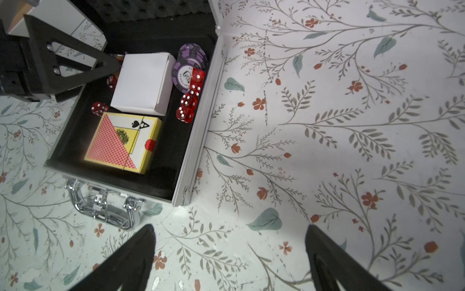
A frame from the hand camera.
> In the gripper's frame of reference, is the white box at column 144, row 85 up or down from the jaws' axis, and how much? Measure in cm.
up: 5.6
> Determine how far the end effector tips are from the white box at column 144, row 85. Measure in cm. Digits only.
20.2
